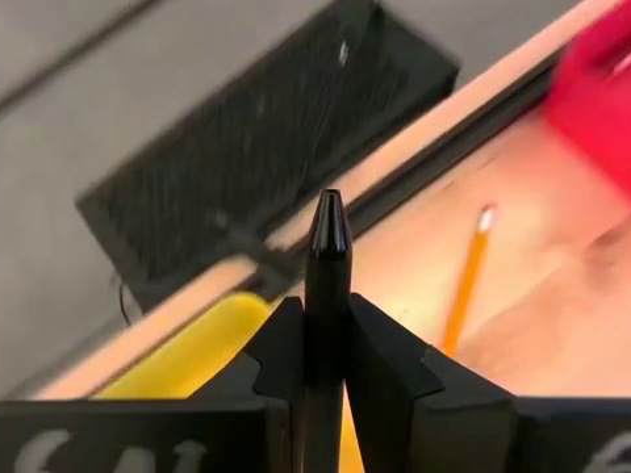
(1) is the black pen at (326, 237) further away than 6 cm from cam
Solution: yes
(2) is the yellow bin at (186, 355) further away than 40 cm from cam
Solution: no
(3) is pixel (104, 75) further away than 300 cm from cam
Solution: no
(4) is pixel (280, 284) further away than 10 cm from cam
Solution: yes
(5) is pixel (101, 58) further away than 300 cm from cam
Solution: no
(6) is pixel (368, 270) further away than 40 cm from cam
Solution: no
